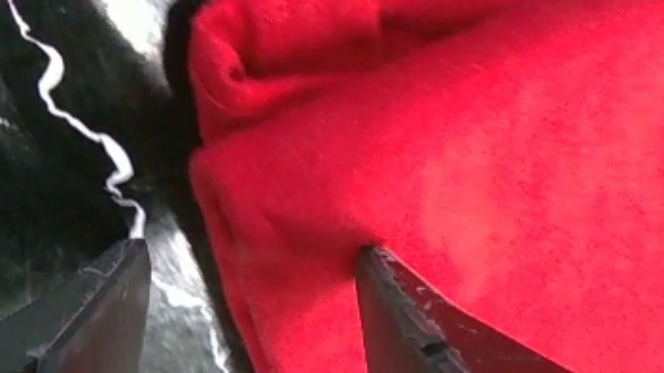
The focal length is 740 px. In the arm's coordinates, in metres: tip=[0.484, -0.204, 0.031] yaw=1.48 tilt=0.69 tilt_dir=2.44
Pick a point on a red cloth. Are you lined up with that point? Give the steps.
Red cloth: at (613, 161)
Going straight down, the gripper lands at: (252, 263)
Gap right in the image ~ 0.079 m
Gap up in the image ~ 0.017 m
Image right, in the arm's axes = (cos(yaw), sin(yaw)) = (cos(1.48), sin(1.48)) = (0.091, 0.996)
Image up, in the arm's axes = (-sin(yaw), cos(yaw)) = (-0.996, 0.091)
Move = gap right * image right + gap up * image up = 0.079 * (0.091, 0.996) + 0.017 * (-0.996, 0.091) = (-0.010, 0.080) m
New position = tip + move = (0.484, -0.204) + (-0.010, 0.080) = (0.474, -0.124) m
Length of the move = sqrt((-0.010)**2 + 0.080**2) = 0.081 m
Lined up (within 0.02 m)? 0.081 >= 0.02, so no
